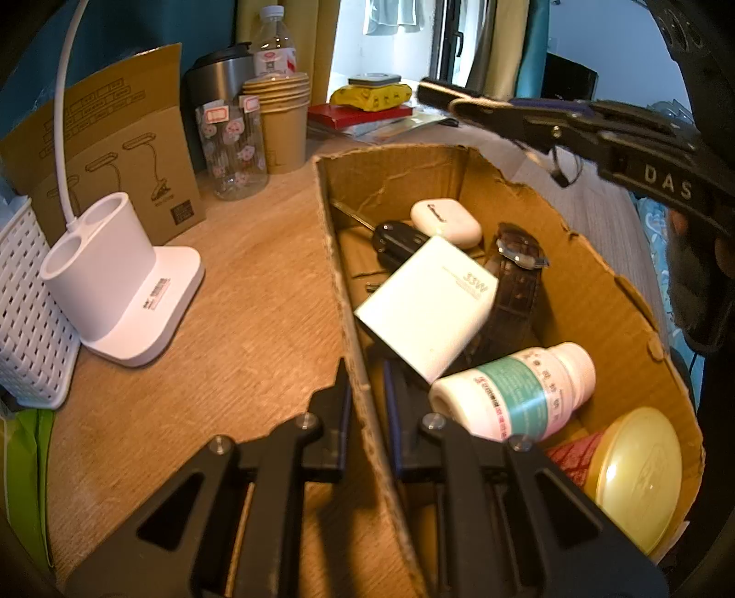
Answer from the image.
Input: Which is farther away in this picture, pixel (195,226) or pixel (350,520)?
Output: Pixel (195,226).
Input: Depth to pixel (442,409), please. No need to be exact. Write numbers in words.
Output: Ten centimetres.
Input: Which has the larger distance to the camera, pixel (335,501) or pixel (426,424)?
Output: Pixel (335,501).
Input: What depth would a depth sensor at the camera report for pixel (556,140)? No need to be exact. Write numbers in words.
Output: Nine centimetres.
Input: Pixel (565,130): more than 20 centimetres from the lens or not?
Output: No.
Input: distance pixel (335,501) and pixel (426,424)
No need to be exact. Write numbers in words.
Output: Six centimetres.
